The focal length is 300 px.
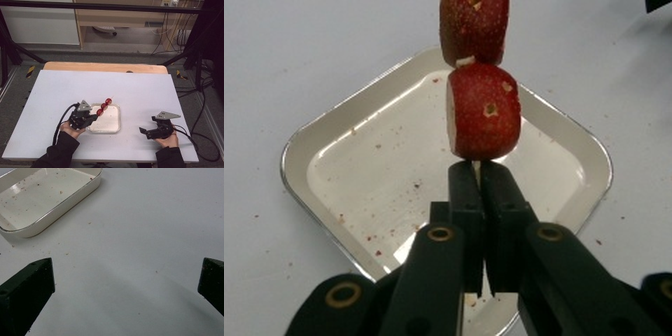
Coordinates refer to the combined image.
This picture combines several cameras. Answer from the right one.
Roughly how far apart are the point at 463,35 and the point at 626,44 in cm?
24.2

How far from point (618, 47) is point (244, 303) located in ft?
1.06

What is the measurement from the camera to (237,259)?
6.01 inches

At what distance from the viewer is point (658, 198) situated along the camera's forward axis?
0.19 m

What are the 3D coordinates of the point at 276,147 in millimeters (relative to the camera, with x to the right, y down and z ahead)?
(-106, -13, 186)

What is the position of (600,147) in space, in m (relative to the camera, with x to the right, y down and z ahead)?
(0.093, -0.012, 0.185)

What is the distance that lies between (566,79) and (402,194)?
160mm

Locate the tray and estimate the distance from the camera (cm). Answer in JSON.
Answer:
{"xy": [300, 150], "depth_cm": 17.2}

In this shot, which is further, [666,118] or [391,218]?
[666,118]

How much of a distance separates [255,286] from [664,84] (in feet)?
1.03

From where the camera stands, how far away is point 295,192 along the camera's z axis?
15.4 centimetres

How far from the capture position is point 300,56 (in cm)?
22.4

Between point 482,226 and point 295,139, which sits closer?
point 482,226

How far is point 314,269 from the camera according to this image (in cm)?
15.4

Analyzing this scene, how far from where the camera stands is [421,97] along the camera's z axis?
0.696 ft

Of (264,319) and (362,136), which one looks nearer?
(264,319)

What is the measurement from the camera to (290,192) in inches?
6.01

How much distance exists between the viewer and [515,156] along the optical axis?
196 mm
